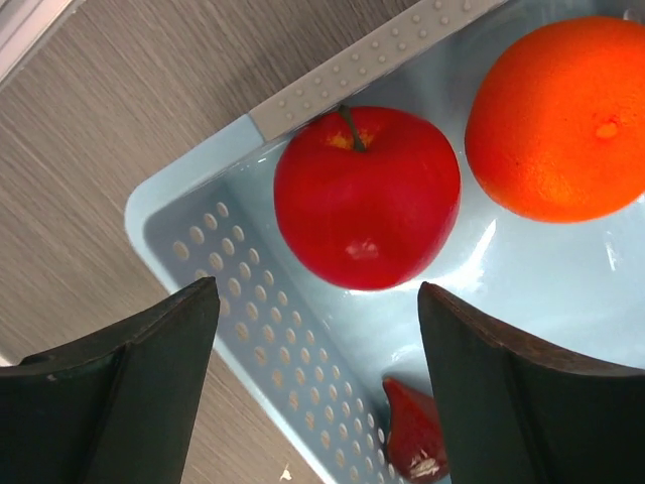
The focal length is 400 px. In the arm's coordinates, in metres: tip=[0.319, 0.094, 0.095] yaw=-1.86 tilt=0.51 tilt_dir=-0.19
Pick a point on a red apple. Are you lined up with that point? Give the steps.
Red apple: pixel (368, 184)
Going straight down, the gripper lands at: (320, 265)
Gap right in the image ~ 0.019 m
Gap up in the image ~ 0.036 m
Image right, in the arm's axes = (cos(yaw), sin(yaw)) = (cos(-1.86), sin(-1.86)) = (-0.285, -0.958)
Image up, in the arm's axes = (-sin(yaw), cos(yaw)) = (0.958, -0.285)
Move = gap right * image right + gap up * image up = 0.019 * (-0.285, -0.958) + 0.036 * (0.958, -0.285) = (0.029, -0.028) m
New position = tip + move = (0.319, 0.094) + (0.029, -0.028) = (0.348, 0.066) m
Length of the move = sqrt(0.029**2 + (-0.028)**2) = 0.040 m
Lined up (within 0.02 m)? 0.040 >= 0.02, so no
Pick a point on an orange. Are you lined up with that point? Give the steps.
Orange: pixel (556, 126)
Going straight down, the gripper lands at: (320, 265)
Gap right in the image ~ 0.084 m
Gap up in the image ~ 0.059 m
Image right, in the arm's axes = (cos(yaw), sin(yaw)) = (cos(-1.86), sin(-1.86)) = (-0.285, -0.958)
Image up, in the arm's axes = (-sin(yaw), cos(yaw)) = (0.958, -0.285)
Move = gap right * image right + gap up * image up = 0.084 * (-0.285, -0.958) + 0.059 * (0.958, -0.285) = (0.033, -0.097) m
New position = tip + move = (0.319, 0.094) + (0.033, -0.097) = (0.352, -0.003) m
Length of the move = sqrt(0.033**2 + (-0.097)**2) = 0.102 m
Lined up (within 0.02 m)? 0.102 >= 0.02, so no
